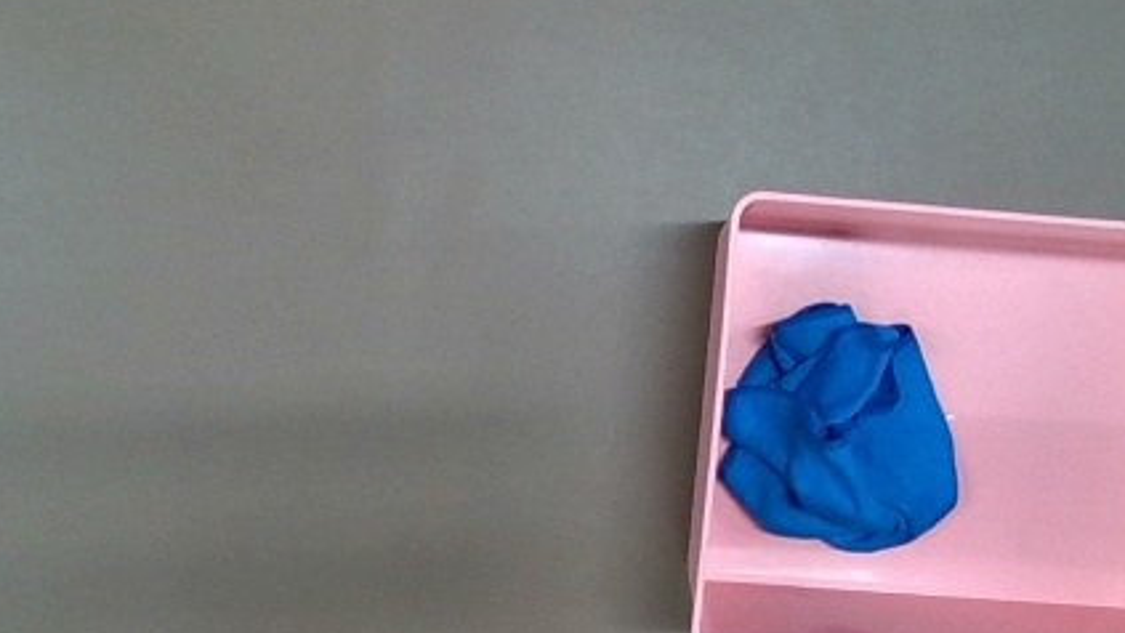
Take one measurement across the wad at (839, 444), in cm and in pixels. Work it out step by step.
Actual size ≈ 14.7 cm
Endpoints: (839, 304), (839, 549)
Size in the image = 549 - 304 = 245 px
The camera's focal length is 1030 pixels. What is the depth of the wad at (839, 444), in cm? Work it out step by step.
Distance from the camera = focal length * actual size / size in the image = 1030 * 14.7 / 245 = 61.8 cm
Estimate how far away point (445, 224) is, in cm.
61.1
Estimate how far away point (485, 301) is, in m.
0.619
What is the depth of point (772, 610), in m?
0.612
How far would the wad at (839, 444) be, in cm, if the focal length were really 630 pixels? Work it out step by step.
Distance from the camera = focal length * actual size / size in the image = 630 * 14.7 / 245 = 37.8 cm
